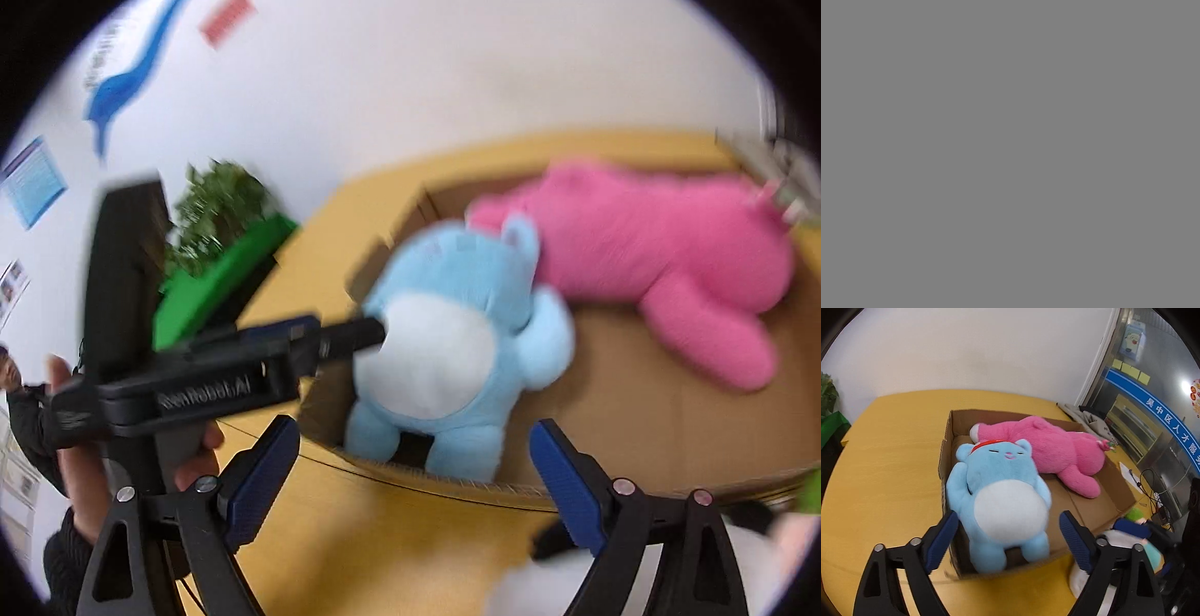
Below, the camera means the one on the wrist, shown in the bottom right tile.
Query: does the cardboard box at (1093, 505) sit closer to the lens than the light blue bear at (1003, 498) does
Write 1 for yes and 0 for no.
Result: 0
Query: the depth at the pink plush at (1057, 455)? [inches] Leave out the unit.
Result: 11.6
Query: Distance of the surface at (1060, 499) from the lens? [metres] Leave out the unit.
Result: 0.319
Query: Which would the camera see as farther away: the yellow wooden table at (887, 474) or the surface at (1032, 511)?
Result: yellow wooden table at (887, 474)
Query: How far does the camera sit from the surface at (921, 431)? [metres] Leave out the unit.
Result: 0.365
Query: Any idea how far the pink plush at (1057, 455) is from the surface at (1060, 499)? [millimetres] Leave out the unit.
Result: 103
